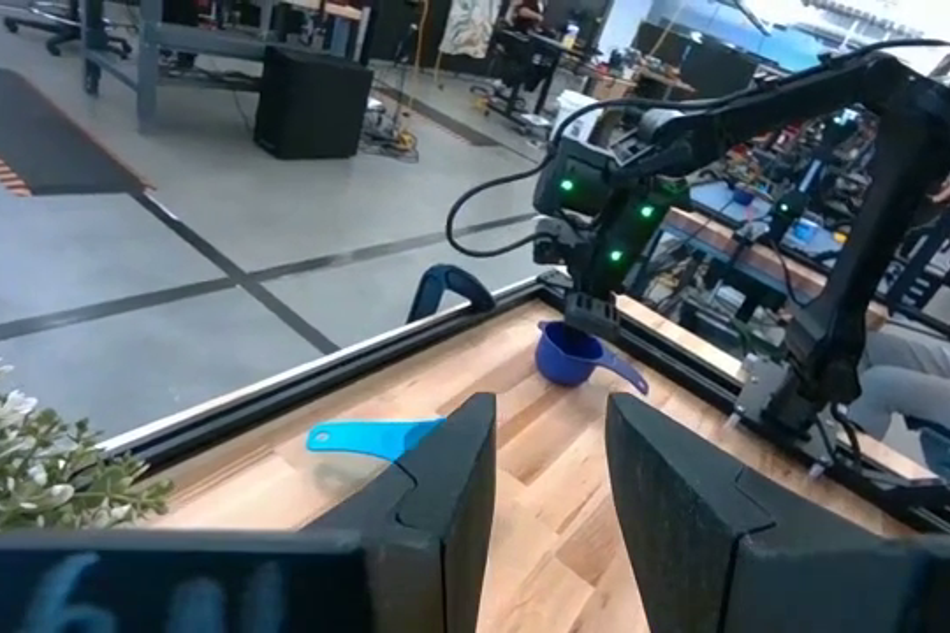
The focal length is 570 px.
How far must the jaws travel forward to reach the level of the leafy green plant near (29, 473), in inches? 1.0 inches.
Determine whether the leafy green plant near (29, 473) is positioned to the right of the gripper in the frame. No.
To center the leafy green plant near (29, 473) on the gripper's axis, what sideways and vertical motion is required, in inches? Left 5.2 inches / down 1.2 inches.
